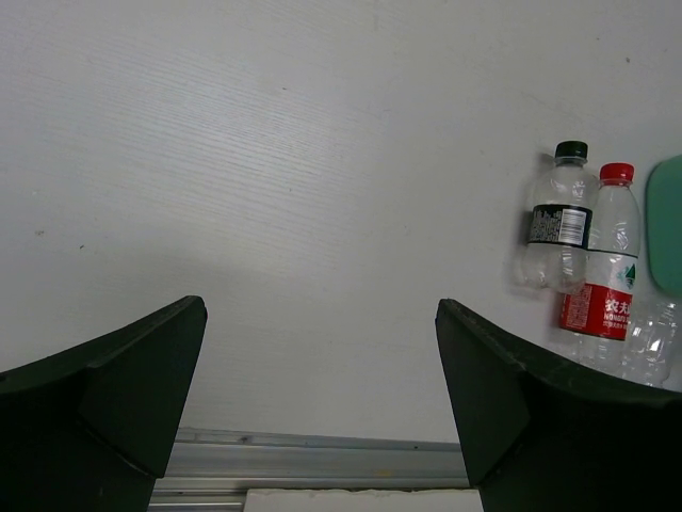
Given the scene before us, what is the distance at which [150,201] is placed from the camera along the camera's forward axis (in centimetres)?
32.1

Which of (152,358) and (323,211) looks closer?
(152,358)

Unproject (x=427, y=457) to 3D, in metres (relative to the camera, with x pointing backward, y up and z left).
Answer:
(-0.427, -0.202, -0.097)

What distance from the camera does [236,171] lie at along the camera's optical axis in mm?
343

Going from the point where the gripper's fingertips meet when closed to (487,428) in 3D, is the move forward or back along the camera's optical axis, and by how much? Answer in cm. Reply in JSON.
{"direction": "back", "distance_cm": 5.1}

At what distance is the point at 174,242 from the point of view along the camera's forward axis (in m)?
0.329

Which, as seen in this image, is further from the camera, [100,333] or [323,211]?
[323,211]

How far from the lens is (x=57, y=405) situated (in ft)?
0.242

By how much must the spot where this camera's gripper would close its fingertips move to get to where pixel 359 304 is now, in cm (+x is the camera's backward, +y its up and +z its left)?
(-24.0, -2.5, -3.0)

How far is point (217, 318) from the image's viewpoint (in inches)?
13.55

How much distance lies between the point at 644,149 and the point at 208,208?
535 mm

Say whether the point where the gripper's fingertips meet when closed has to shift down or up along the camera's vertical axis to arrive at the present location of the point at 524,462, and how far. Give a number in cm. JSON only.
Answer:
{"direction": "down", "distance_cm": 2.2}

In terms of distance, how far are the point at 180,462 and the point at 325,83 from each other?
342mm

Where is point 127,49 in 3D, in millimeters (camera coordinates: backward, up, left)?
(-309, 157, 154)

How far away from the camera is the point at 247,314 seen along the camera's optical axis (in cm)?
35.3

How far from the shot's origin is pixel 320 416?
381 millimetres

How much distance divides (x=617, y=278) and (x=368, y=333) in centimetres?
26.6

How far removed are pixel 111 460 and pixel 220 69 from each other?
315 millimetres

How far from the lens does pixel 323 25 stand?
1.190 ft

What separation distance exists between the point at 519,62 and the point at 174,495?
0.530 m

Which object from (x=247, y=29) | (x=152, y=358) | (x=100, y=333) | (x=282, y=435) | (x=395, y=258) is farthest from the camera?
(x=395, y=258)

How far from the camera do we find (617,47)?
494 millimetres

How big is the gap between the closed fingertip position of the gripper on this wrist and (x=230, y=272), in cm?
21.2

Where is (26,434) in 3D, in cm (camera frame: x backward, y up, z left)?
(-6.7, -2.8, 4.9)

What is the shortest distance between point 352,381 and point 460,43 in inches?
13.71

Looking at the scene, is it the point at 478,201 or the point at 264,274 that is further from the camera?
the point at 478,201

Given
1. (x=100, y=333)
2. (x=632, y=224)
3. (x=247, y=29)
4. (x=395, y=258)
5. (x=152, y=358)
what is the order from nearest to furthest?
1. (x=152, y=358)
2. (x=100, y=333)
3. (x=247, y=29)
4. (x=395, y=258)
5. (x=632, y=224)
